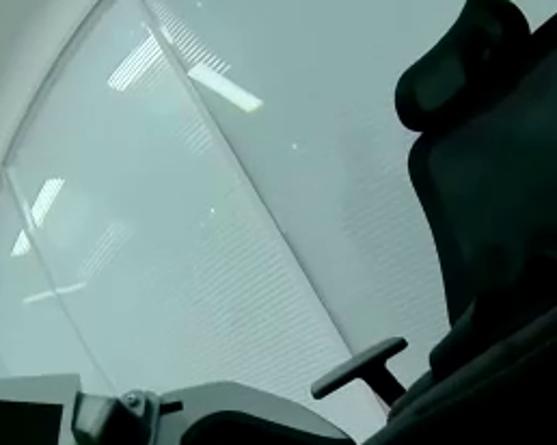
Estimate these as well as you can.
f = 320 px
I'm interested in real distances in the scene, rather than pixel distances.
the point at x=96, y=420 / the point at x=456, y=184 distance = 702 mm
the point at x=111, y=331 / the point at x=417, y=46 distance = 1571 mm
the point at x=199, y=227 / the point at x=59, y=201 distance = 846 mm
